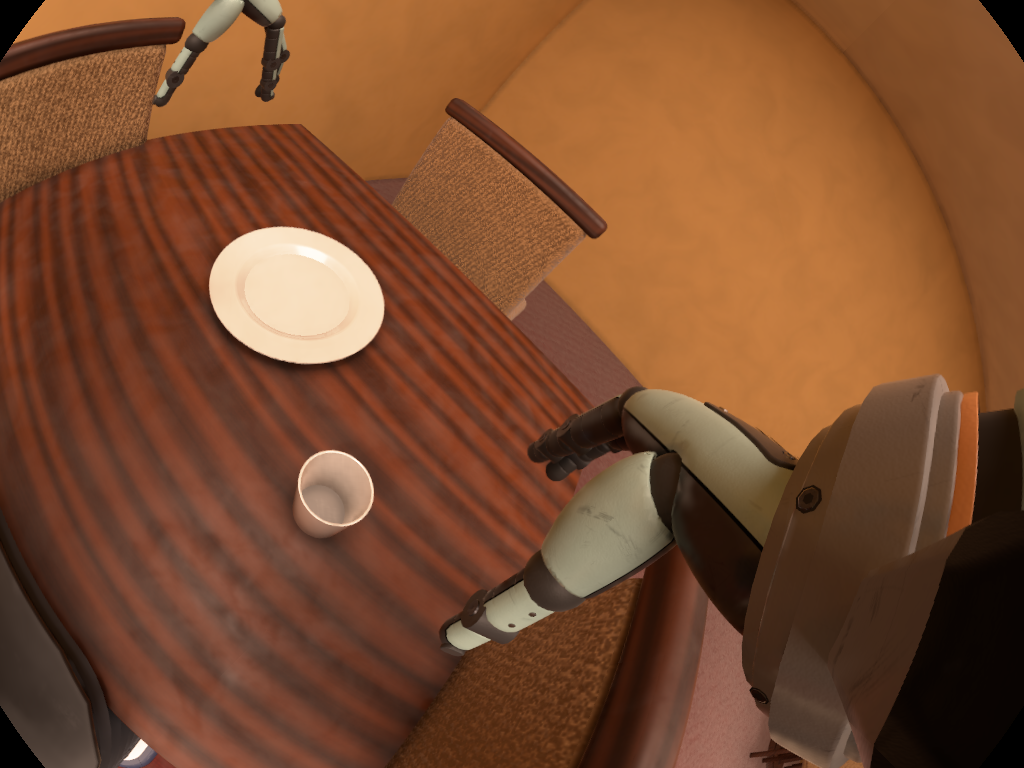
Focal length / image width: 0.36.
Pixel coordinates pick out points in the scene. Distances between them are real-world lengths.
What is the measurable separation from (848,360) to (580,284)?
2.457 metres

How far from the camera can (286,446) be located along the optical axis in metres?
0.329

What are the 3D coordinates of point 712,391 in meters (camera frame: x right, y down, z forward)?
(1.720, 0.064, 2.805)

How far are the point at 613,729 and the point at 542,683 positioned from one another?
8.8cm

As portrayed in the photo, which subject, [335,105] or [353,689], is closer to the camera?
[353,689]

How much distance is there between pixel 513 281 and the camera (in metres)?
0.869

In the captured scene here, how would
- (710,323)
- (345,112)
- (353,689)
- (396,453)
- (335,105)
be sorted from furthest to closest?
(710,323) → (345,112) → (335,105) → (396,453) → (353,689)

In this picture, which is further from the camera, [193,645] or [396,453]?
[396,453]

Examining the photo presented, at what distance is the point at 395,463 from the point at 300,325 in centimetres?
21.5

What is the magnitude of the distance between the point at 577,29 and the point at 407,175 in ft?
5.823

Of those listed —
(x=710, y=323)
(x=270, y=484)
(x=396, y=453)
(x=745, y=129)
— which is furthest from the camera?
(x=710, y=323)

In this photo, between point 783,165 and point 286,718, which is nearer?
point 286,718

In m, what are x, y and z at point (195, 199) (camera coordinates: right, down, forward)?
(-0.505, -0.294, 0.371)

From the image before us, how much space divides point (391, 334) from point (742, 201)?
2.662 m

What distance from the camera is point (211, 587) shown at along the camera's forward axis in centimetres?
20.5

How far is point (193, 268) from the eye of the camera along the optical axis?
333 mm

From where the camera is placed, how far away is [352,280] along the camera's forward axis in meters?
0.498

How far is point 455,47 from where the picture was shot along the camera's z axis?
1472 millimetres

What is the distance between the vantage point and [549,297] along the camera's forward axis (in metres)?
2.787

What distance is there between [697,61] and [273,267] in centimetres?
290.2

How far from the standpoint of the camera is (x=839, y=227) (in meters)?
1.743

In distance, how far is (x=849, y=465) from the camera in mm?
29

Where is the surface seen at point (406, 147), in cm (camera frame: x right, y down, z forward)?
(-73.9, -165.7, 210.9)
